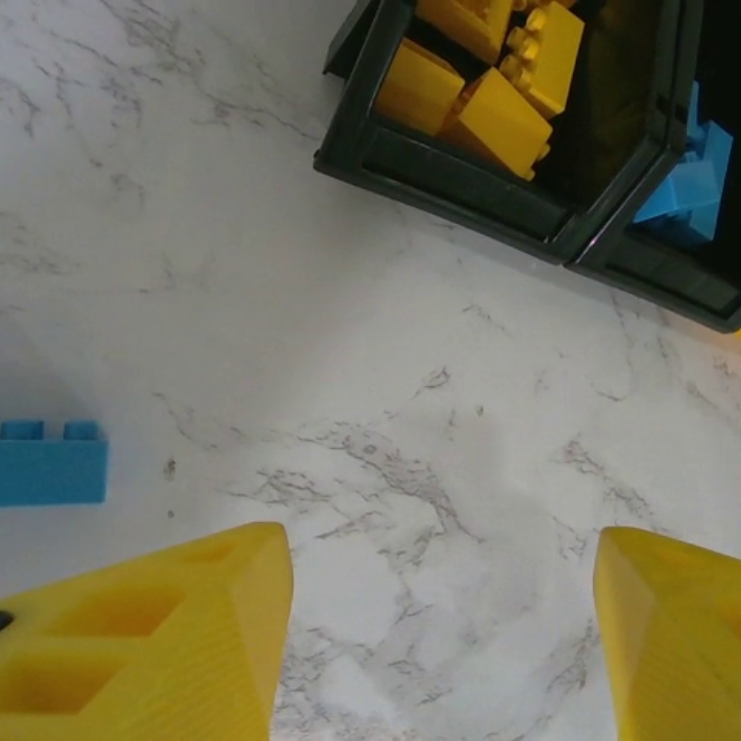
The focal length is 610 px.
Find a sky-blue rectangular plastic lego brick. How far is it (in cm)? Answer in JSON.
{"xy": [13, 470], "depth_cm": 17.1}
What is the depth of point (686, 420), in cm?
35.2
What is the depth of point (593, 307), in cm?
32.1
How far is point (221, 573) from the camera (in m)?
0.07
